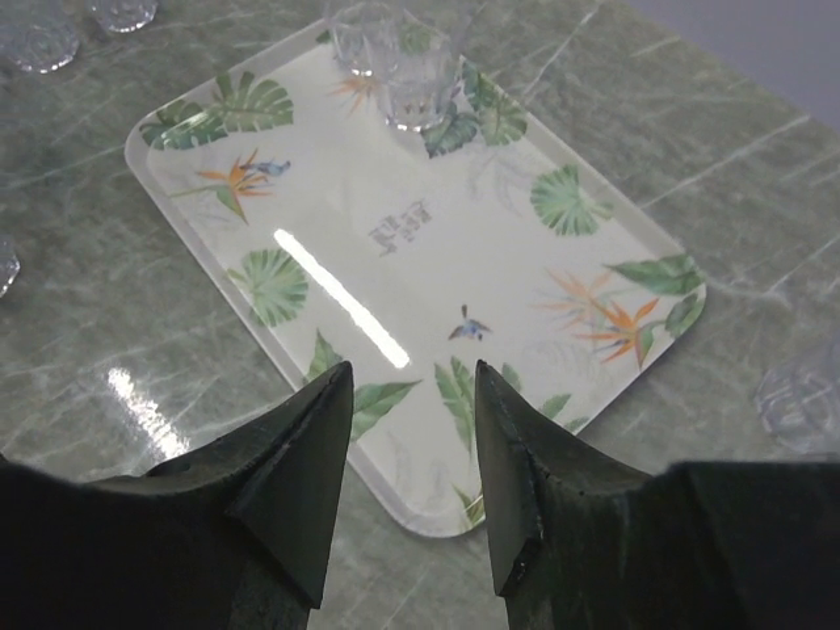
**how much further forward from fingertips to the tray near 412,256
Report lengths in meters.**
Something like 0.223 meters.

